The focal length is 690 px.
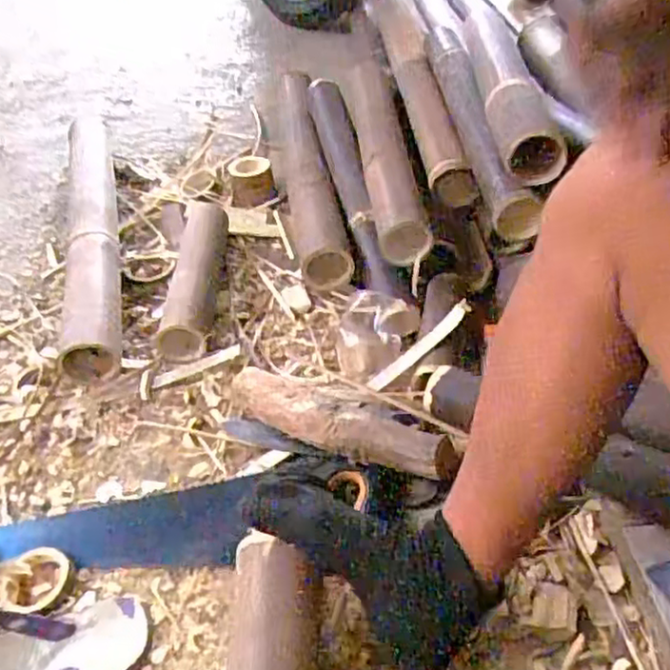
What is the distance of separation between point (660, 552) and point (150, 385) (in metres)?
0.595

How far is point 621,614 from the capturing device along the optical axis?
62.8 centimetres

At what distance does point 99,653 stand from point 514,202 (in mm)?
651

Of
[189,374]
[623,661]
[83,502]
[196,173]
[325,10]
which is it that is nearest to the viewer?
[623,661]

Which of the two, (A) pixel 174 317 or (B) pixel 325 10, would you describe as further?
(B) pixel 325 10

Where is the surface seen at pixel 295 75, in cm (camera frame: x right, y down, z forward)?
(-7.7, -50.6, 134.8)

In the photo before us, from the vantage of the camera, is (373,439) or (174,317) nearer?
(373,439)

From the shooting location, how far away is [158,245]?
3.585ft

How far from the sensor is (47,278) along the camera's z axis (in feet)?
3.407

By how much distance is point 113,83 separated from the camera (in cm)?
148.4

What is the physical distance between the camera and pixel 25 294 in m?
1.021

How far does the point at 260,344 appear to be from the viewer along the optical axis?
925 millimetres

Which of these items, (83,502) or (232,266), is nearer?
(83,502)

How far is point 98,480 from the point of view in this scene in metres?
0.784

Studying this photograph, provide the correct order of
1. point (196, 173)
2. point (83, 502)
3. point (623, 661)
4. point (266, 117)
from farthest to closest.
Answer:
point (266, 117)
point (196, 173)
point (83, 502)
point (623, 661)

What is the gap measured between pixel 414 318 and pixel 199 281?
326mm

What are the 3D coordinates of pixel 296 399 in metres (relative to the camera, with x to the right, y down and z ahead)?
(-0.042, 0.070, 0.755)

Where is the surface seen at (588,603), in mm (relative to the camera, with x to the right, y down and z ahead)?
(235, 249, 641)

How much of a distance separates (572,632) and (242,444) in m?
0.390

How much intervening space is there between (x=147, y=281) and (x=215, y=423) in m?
0.313

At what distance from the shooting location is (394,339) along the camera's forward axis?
88.6 centimetres

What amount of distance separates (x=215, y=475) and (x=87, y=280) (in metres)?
0.362

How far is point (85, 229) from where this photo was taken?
100.6cm
